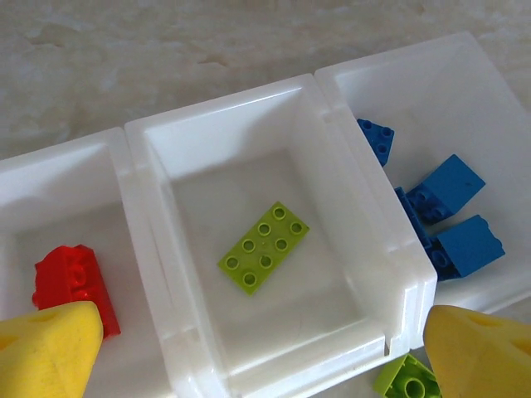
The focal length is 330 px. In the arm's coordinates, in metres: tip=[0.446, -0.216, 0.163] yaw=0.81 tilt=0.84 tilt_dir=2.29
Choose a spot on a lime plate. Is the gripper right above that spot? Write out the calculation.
Lime plate: pixel (263, 247)
Going straight down, the gripper lands at: (243, 327)
Gap right in the picture ≈ 0.012 m
Gap up in the picture ≈ 0.051 m
Picture right, in the arm's axes = (cos(yaw), sin(yaw)) = (cos(0.81), sin(0.81)) = (0.689, 0.724)
Picture up, in the arm's axes = (-sin(yaw), cos(yaw)) = (-0.724, 0.689)
Move = gap right · picture right + gap up · picture up = 0.012 · (0.689, 0.724) + 0.051 · (-0.724, 0.689) = (-0.029, 0.044) m
Target = tip + move = (0.446, -0.216) + (-0.029, 0.044) = (0.417, -0.172) m
Length of the move = √((-0.029)² + 0.044²) = 0.053 m
Lined up (within 0.02 m)? 0.053 ≥ 0.02, so no
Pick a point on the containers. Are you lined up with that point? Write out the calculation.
Containers: pixel (323, 91)
Going straight down, the gripper lands at: (243, 327)
Gap right in the picture ≈ 0.044 m
Gap up in the picture ≈ 0.137 m
Picture right, in the arm's axes = (cos(yaw), sin(yaw)) = (cos(0.81), sin(0.81)) = (0.689, 0.724)
Picture up, in the arm's axes = (-sin(yaw), cos(yaw)) = (-0.724, 0.689)
Move = gap right · picture right + gap up · picture up = 0.044 · (0.689, 0.724) + 0.137 · (-0.724, 0.689) = (-0.069, 0.126) m
Target = tip + move = (0.446, -0.216) + (-0.069, 0.126) = (0.377, -0.090) m
Length of the move = √((-0.069)² + 0.126²) = 0.144 m
Lined up (within 0.02 m)? 0.144 ≥ 0.02, so no
